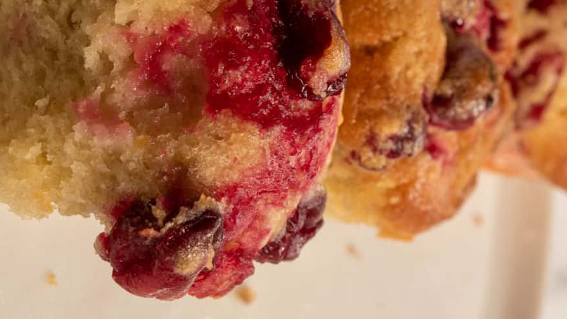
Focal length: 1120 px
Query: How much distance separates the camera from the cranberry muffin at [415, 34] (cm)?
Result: I'd say 19.0 cm.
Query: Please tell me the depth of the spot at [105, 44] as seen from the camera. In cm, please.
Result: The depth is 15.8 cm.
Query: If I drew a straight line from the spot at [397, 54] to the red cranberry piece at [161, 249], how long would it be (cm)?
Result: About 5.9 cm apart.
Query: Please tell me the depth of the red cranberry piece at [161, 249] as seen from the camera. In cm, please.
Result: I'd say 15.1 cm.
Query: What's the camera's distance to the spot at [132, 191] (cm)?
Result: I'd say 15.6 cm.
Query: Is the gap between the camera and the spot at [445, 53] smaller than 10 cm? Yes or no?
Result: No
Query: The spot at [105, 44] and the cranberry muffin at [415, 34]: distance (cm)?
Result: Close to 5.8 cm.
